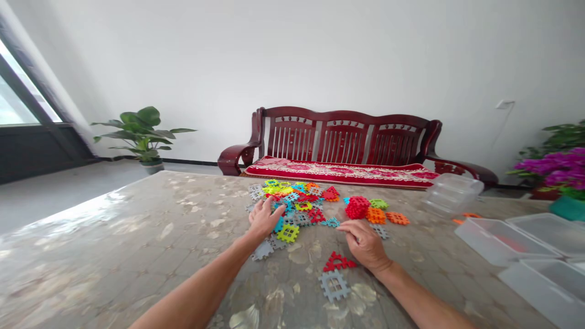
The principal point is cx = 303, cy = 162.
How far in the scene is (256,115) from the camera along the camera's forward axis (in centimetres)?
129.6

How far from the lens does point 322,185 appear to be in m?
0.667

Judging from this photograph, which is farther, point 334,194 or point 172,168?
point 172,168

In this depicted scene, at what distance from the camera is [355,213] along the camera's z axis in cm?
46.3

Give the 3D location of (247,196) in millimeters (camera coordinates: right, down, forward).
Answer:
(-214, 174, 547)

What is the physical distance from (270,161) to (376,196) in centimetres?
93.5

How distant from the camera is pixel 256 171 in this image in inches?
40.51

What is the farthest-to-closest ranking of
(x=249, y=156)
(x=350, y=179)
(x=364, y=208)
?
1. (x=249, y=156)
2. (x=350, y=179)
3. (x=364, y=208)

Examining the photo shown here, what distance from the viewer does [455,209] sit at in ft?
1.684

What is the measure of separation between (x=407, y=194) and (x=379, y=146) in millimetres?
897

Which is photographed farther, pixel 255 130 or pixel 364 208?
pixel 255 130

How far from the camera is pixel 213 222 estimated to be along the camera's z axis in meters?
0.420

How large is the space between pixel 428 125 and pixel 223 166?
1.806 meters

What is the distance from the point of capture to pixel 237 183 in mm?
640

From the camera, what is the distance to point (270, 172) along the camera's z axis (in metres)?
1.023

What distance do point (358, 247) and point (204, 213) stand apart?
0.454 m

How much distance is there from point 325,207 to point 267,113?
48.35 inches

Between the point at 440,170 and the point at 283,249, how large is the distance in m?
1.499

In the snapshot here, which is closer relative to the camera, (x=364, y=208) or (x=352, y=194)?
(x=364, y=208)

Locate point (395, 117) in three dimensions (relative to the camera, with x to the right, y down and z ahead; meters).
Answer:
(0.850, -0.550, 1.326)

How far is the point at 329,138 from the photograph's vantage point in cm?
140.2

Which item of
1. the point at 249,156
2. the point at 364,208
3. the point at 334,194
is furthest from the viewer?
the point at 249,156

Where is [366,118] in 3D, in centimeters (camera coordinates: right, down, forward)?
(58.7, -54.9, 133.7)
